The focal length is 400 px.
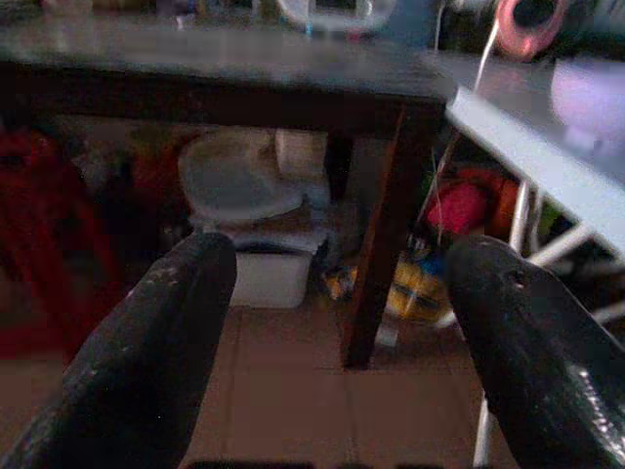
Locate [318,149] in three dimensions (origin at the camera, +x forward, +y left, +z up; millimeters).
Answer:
(1046, -3, 224)

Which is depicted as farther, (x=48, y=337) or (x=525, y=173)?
(x=48, y=337)

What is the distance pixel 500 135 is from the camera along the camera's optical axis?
0.478m

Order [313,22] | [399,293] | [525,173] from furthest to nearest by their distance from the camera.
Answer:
[399,293]
[313,22]
[525,173]

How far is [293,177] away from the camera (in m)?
1.089

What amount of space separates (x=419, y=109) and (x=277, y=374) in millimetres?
662

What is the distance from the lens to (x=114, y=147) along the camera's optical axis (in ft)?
3.396

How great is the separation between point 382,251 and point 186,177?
56.3 cm

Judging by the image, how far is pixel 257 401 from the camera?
2.847ft

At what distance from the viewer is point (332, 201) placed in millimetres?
1085

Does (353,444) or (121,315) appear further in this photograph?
(353,444)

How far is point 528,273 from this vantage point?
0.077m

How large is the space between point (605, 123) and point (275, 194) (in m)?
0.747

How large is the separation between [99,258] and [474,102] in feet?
2.939

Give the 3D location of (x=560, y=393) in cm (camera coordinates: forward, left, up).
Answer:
(6.0, -3.7, -2.4)

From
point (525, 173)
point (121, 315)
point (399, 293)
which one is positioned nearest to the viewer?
point (121, 315)

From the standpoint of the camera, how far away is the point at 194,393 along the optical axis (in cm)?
7.3

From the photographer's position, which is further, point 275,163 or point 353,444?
point 275,163

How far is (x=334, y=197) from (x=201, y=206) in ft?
1.179

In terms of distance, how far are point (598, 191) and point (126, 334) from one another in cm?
39.5

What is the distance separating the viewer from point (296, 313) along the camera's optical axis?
3.511 ft

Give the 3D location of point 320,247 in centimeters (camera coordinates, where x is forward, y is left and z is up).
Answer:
(98.9, -0.7, -3.4)

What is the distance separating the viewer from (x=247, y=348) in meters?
0.965
